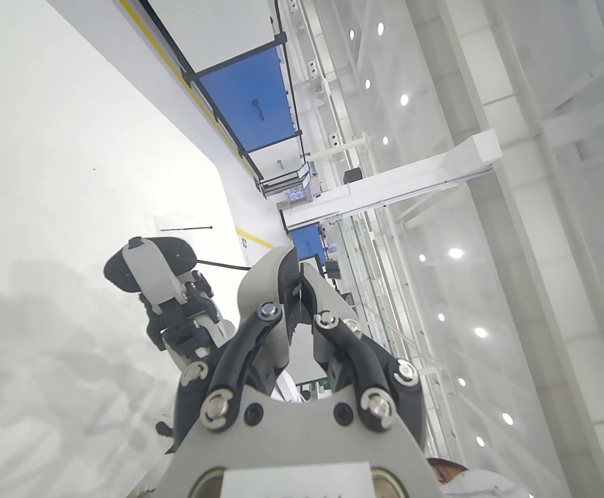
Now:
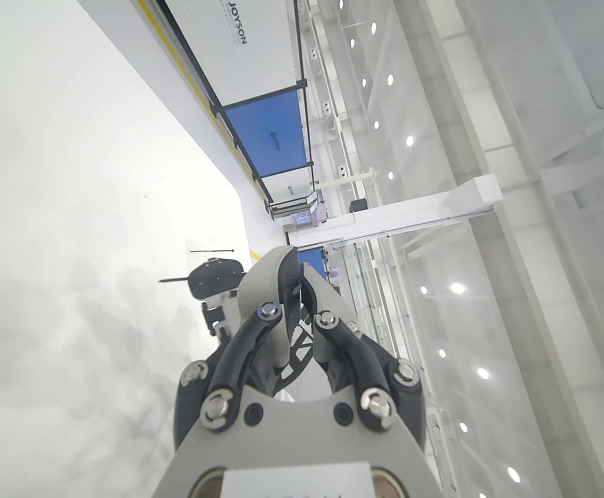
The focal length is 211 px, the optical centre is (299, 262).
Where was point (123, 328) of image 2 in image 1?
[82, 318]
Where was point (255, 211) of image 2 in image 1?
[243, 190]
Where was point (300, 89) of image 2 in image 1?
[279, 46]
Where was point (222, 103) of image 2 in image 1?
[195, 70]
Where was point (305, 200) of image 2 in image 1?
[296, 174]
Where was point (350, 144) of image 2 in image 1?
[341, 108]
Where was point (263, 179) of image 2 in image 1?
[250, 154]
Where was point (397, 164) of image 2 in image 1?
[392, 127]
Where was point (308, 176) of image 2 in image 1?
[297, 147]
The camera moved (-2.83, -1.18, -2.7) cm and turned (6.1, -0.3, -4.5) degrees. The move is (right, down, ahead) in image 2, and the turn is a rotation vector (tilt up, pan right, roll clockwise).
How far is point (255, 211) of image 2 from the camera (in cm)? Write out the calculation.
Match in image 1: (243, 190)
Lens distortion: small
With the camera's turn undone = (243, 190) rotated by (-6.1, 0.3, 4.5) degrees = (251, 210)
Parallax in x = 251 - 255 = -4 px, too small to triangulate
Depth by eye ~ 311.9 cm
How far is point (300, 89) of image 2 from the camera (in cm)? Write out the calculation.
Match in image 1: (279, 46)
Lens distortion: small
With the camera's turn undone = (279, 46) rotated by (-6.1, 0.3, 4.5) degrees = (297, 87)
Parallax in x = 297 - 300 = -3 px, too small to triangulate
Depth by eye ~ 211.6 cm
